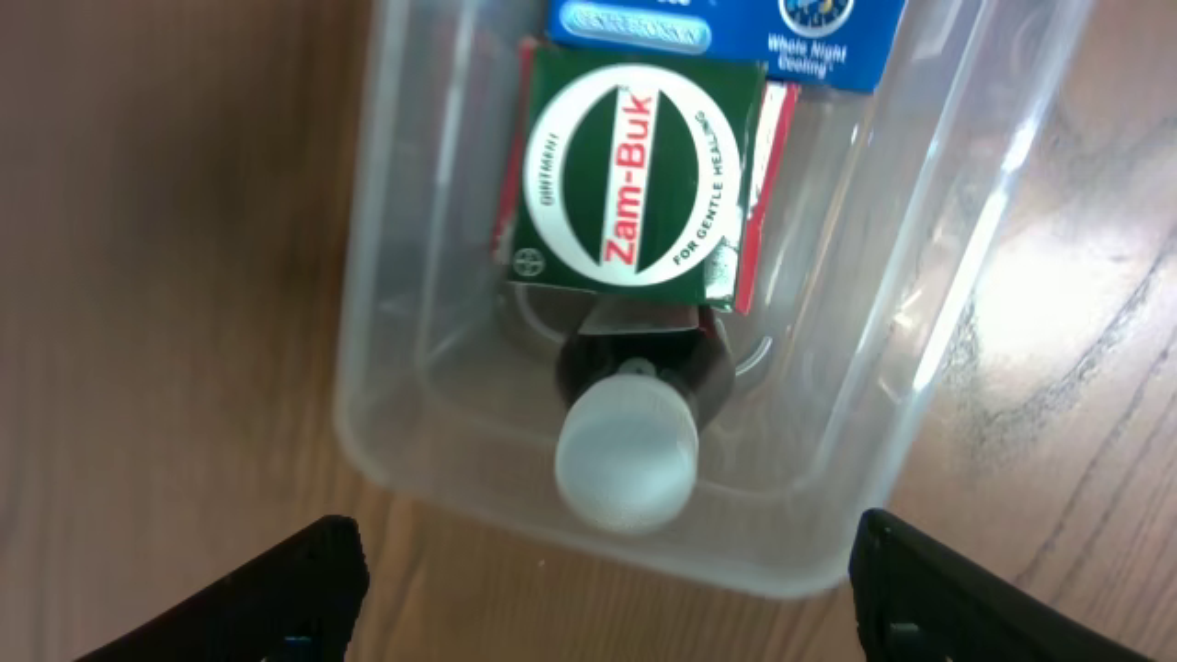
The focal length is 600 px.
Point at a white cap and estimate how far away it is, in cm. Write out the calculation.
Location: (628, 449)
Endpoints: (627, 376), (627, 532)
Apparent size = 532 - 376 = 156 px
Physical size ≈ 3.3 cm
Depth = focal length · physical size / apparent size = 600 · 3.3 / 156 = 12.7 cm
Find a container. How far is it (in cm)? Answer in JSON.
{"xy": [905, 157], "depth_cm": 20.6}
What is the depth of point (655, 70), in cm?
14.9
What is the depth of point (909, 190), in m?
0.209
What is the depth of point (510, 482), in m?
0.167
